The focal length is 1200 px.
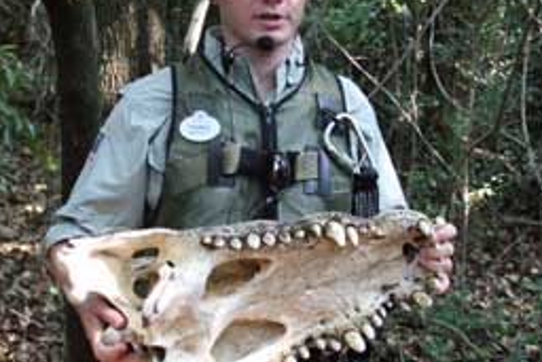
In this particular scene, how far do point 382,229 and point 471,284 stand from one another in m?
5.32

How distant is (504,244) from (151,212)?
23.5 ft

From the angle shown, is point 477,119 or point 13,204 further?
point 13,204

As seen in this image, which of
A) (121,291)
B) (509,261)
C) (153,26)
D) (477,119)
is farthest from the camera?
(509,261)

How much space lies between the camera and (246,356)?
2.49 metres

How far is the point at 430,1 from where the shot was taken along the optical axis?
7979 millimetres

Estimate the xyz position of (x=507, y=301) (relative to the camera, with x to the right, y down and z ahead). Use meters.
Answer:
(1.47, 0.76, 7.63)

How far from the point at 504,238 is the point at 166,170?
7.28 meters

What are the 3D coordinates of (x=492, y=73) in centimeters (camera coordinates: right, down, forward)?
(140, -68, 771)

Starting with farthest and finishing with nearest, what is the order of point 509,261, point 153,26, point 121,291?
1. point 509,261
2. point 153,26
3. point 121,291

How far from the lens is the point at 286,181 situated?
8.50 feet

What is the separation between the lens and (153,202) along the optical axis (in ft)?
8.45

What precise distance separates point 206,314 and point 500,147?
5913mm

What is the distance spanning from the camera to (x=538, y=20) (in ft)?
16.3

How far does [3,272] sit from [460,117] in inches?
131

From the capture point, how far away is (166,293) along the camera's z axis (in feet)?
7.94

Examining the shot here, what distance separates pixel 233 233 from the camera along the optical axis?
245 cm

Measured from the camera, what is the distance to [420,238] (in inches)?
104

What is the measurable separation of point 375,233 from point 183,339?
1.55ft

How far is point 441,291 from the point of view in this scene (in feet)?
8.81

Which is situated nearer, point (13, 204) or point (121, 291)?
point (121, 291)

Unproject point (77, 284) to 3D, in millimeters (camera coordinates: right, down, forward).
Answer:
(-389, 209, 2401)

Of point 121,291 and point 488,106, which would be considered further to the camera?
point 488,106
